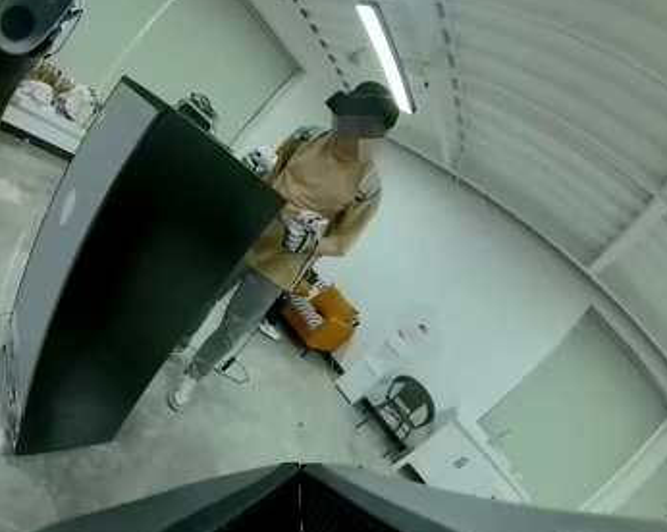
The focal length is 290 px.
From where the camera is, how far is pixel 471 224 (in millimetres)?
3374

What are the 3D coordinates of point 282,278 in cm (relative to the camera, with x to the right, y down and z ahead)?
(-22.0, 5.1, 124.3)

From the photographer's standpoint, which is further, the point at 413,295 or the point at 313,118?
the point at 313,118

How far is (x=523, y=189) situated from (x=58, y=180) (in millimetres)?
4599

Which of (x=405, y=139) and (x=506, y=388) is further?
(x=405, y=139)

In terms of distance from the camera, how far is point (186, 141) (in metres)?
0.442

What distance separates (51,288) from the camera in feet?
1.434

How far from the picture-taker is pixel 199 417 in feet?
4.046

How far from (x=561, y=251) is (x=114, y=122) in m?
3.598

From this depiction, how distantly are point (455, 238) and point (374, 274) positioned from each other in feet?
3.489

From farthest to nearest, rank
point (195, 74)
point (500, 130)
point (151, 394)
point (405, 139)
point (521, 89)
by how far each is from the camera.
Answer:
point (405, 139) → point (195, 74) → point (500, 130) → point (521, 89) → point (151, 394)

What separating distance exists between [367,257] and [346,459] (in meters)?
2.455

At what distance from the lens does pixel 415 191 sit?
3788mm

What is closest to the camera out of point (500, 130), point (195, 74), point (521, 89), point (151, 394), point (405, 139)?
point (151, 394)

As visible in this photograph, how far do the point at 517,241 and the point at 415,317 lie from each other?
4.816 ft

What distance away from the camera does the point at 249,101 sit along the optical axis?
147.33 inches

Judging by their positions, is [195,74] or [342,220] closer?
[342,220]

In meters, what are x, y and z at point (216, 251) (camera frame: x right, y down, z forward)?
(-0.262, -0.038, 0.632)

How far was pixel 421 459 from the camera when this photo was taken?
2276mm

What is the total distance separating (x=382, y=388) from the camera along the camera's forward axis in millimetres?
3104

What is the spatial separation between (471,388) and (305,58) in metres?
4.561

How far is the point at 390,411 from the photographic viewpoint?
273.9cm

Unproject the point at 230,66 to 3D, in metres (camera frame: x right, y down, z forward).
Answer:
(-1.212, -2.563, 3.284)
